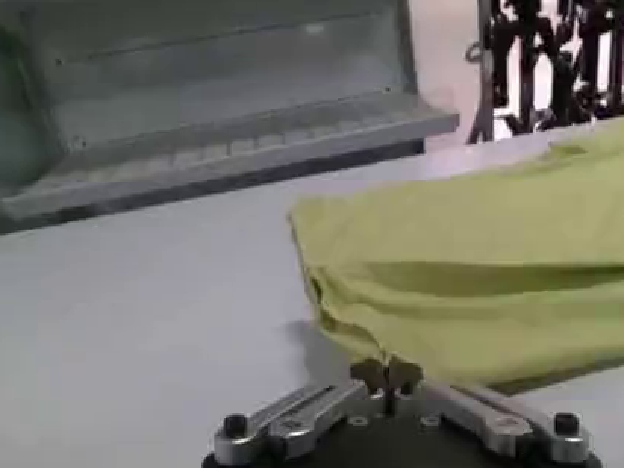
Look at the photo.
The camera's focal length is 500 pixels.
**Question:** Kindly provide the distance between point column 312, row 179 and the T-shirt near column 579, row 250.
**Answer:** 12.5 inches

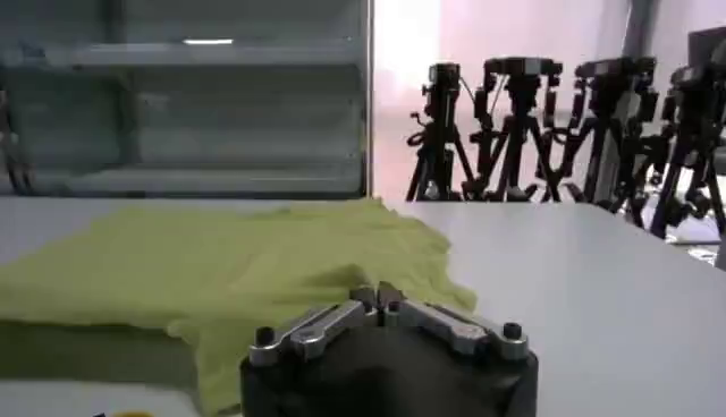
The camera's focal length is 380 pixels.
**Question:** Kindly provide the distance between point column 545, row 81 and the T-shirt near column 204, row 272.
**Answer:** 50.1 inches

